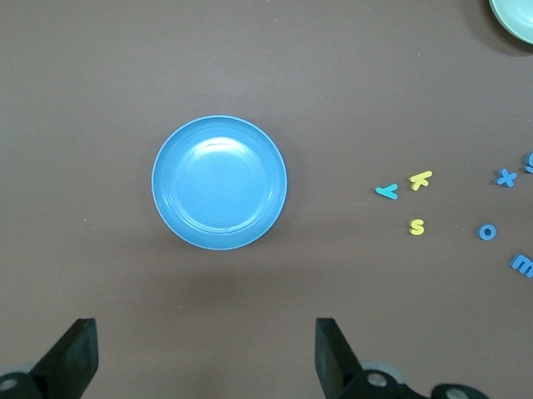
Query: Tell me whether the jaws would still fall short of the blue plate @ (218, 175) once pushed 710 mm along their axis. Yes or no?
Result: No.
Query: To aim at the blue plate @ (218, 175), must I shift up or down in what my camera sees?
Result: up
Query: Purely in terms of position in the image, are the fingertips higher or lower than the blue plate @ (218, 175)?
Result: Lower.
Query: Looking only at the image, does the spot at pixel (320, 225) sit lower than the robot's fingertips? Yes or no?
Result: No.
